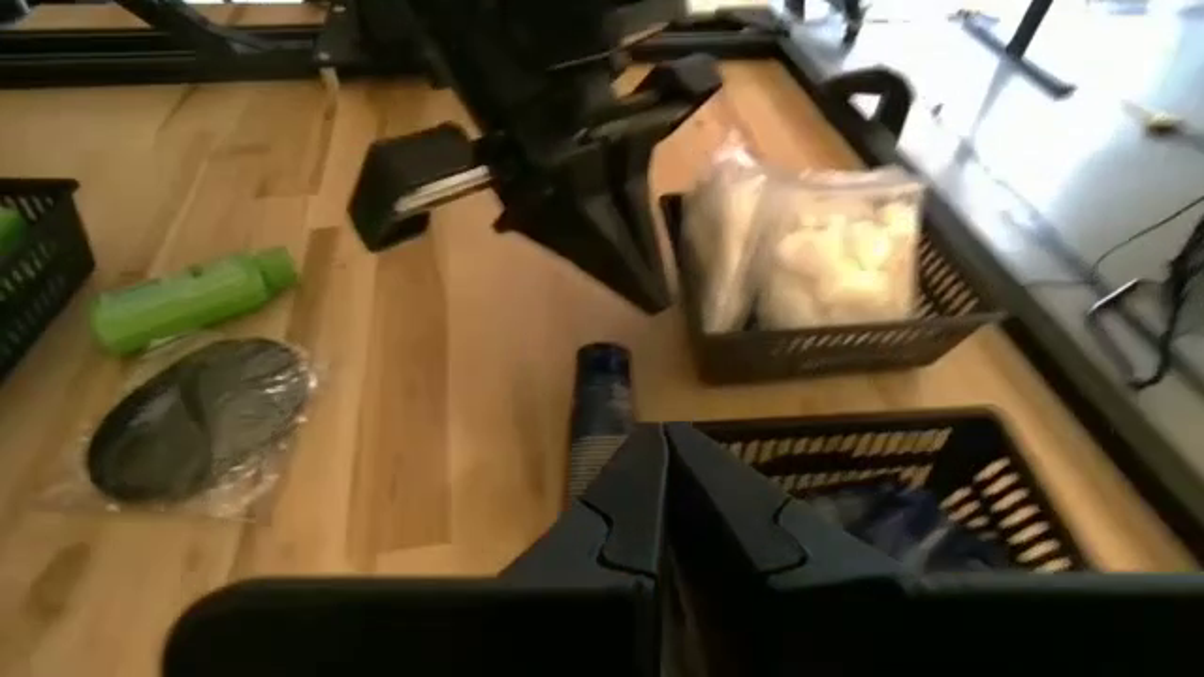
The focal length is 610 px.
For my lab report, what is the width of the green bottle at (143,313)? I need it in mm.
29 millimeters
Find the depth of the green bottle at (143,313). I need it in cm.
30.9 centimeters
